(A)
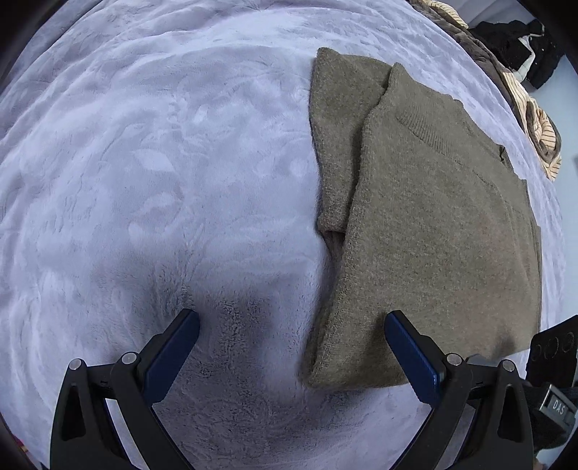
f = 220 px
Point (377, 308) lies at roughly eleven centimetres from the camera.
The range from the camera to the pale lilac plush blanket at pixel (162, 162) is eleven centimetres.
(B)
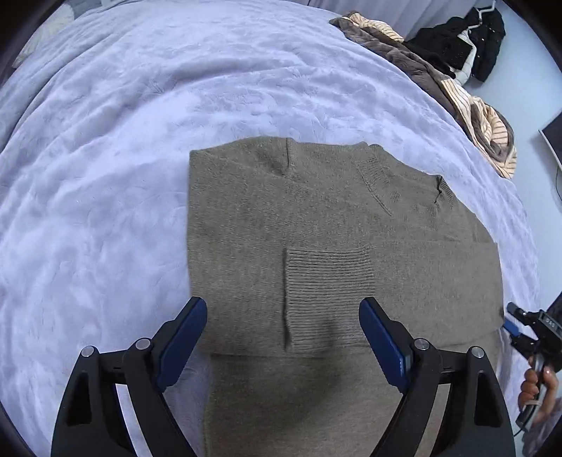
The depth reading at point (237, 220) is seventeen centimetres.
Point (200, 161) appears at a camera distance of seventeen centimetres.
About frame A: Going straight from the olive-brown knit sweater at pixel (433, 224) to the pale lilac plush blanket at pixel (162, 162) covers eighteen centimetres.
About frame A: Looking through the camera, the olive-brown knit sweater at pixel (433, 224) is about thirteen centimetres away.
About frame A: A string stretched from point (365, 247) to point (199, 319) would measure ten centimetres.
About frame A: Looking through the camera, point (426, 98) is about seventeen centimetres away.
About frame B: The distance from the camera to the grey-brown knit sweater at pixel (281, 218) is seventeen centimetres.
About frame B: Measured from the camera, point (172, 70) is twenty-one centimetres away.
